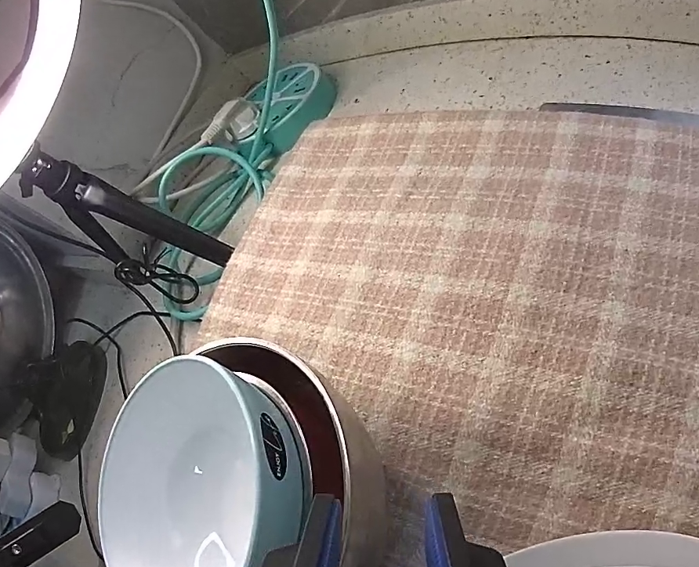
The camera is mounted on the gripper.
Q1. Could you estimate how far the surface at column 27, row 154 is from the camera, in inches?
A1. 10.9 inches

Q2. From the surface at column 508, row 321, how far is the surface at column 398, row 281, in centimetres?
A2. 6.9 centimetres

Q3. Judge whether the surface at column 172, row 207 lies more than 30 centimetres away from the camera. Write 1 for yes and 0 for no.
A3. 1

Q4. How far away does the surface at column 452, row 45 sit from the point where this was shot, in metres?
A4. 0.417 metres

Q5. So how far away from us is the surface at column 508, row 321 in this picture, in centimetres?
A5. 22.1 centimetres

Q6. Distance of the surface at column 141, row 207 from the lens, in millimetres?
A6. 351 millimetres

